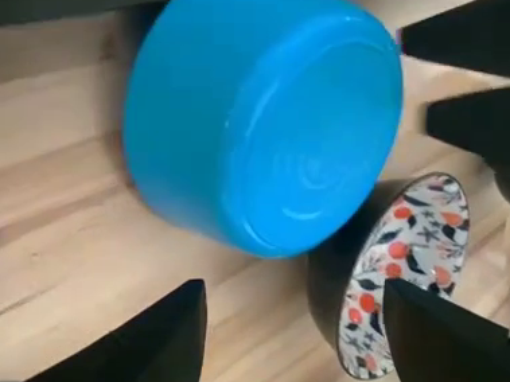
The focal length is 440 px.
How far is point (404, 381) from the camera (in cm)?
9.5
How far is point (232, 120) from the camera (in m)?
0.13
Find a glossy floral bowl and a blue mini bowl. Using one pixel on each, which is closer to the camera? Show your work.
Glossy floral bowl: pixel (400, 240), depth ≈ 27.4 cm
Blue mini bowl: pixel (263, 109), depth ≈ 13.0 cm
Compare the depths: 13.0 < 27.4
Closer to the camera: blue mini bowl
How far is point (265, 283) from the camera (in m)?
0.24
